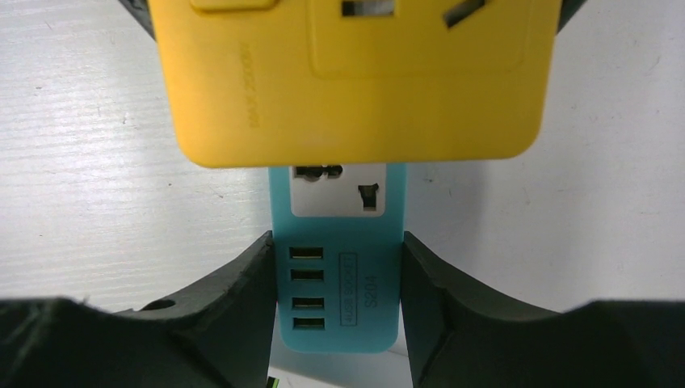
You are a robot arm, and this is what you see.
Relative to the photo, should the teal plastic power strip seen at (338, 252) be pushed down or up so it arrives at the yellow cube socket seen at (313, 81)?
up

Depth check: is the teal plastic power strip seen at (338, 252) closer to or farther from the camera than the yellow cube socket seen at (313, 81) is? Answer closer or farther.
farther

